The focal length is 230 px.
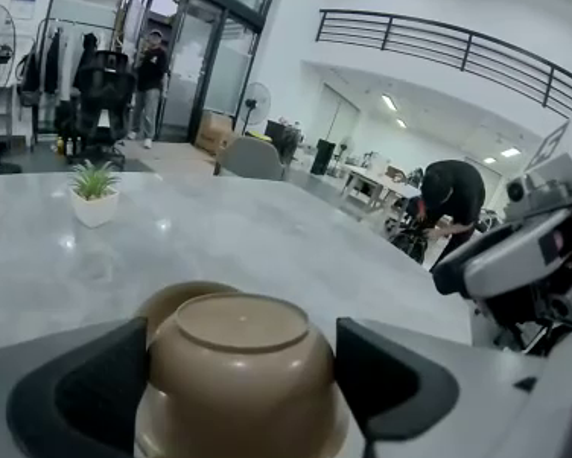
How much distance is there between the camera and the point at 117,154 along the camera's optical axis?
205.0 cm

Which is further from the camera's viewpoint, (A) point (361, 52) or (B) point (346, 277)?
(A) point (361, 52)

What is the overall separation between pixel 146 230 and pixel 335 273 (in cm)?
30.6

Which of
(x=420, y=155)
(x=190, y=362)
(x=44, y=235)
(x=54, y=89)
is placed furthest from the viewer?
(x=420, y=155)

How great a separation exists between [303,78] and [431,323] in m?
5.610

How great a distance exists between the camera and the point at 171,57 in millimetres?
2679

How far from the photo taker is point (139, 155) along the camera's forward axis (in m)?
2.457

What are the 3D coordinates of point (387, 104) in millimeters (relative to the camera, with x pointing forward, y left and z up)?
(5286, -2668, 3091)

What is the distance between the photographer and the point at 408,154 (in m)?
5.525

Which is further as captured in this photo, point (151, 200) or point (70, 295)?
point (151, 200)

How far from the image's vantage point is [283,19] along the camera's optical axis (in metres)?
3.428

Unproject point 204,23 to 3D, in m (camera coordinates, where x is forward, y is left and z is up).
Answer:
(2.756, 1.191, 3.365)

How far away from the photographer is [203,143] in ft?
11.835

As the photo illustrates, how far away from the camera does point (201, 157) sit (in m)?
3.298

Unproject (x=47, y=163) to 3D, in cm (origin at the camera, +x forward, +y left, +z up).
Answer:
(144.2, 227.3, 61.2)

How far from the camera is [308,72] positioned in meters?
4.688

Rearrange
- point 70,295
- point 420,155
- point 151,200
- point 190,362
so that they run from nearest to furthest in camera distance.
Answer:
point 190,362, point 70,295, point 151,200, point 420,155

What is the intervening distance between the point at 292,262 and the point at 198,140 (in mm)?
3952

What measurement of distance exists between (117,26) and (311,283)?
11.853 feet

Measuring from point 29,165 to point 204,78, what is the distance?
3039 mm

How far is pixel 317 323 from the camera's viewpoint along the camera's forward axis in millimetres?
275

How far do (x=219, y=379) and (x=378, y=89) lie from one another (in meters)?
5.889

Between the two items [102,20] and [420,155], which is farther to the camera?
[420,155]
